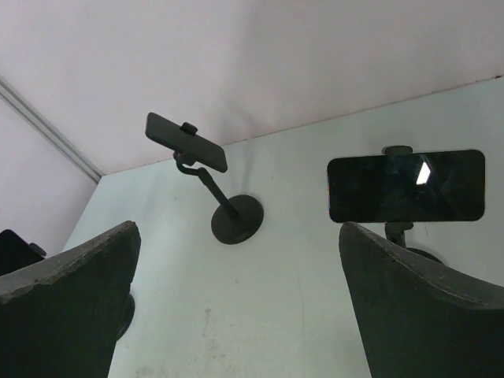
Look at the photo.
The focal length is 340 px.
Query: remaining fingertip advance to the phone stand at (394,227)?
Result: 11.2 centimeters.
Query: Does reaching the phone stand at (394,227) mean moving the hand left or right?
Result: Right, as far as I can tell.
